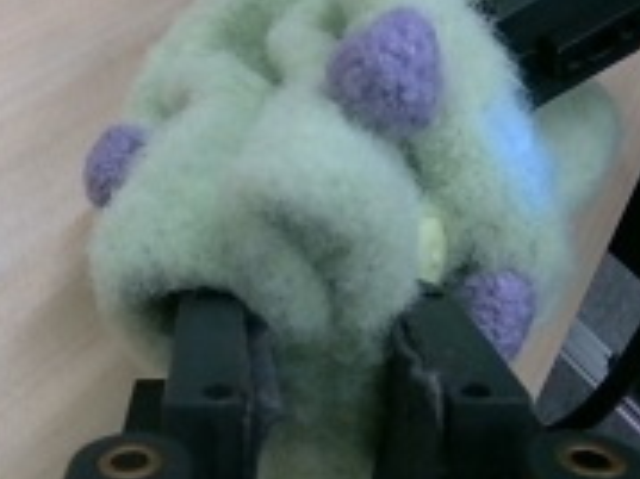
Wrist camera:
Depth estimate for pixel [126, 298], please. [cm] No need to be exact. Its depth is about 10 cm.
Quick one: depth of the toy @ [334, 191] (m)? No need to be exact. I'd say 0.08 m.
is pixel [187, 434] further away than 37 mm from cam yes
